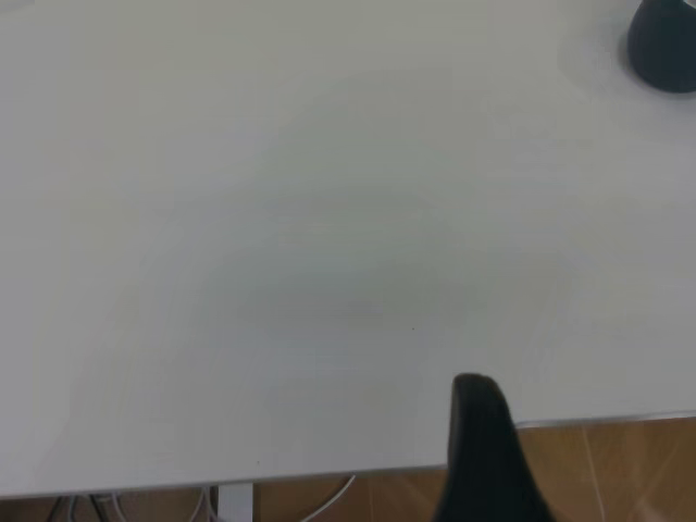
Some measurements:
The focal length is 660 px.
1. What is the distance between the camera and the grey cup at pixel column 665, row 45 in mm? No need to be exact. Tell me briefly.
Approximately 547 mm.
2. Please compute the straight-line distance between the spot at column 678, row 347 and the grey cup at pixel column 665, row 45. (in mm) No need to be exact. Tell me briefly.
248 mm
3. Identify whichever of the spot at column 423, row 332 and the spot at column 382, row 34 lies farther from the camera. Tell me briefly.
The spot at column 382, row 34, I'd say.
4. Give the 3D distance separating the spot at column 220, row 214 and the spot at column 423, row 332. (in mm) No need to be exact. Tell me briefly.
My estimate is 186 mm.
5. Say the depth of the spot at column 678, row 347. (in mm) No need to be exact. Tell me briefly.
Around 481 mm.
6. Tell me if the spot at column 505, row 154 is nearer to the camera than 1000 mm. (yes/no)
yes
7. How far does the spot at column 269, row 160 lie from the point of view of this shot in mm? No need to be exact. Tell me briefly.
552 mm, roughly.
